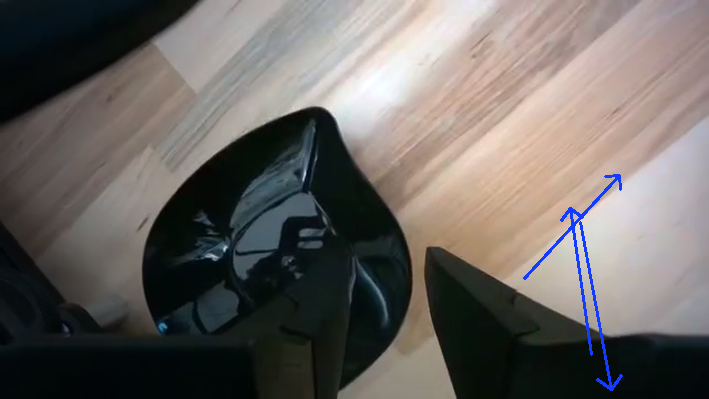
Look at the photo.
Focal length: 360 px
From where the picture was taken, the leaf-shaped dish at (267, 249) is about 11.0 centimeters away.
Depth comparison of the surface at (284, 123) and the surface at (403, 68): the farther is the surface at (403, 68).
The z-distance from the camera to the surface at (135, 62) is 14.1 centimeters.
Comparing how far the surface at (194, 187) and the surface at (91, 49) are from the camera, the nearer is the surface at (194, 187).
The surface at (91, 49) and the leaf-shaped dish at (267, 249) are 11.3 centimeters apart.
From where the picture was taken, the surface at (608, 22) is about 12.4 centimeters away.
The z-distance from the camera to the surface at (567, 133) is 12.7 centimeters.
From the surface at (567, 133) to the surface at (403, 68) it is 6.3 centimeters.
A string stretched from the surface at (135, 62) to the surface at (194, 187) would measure 6.8 centimeters.
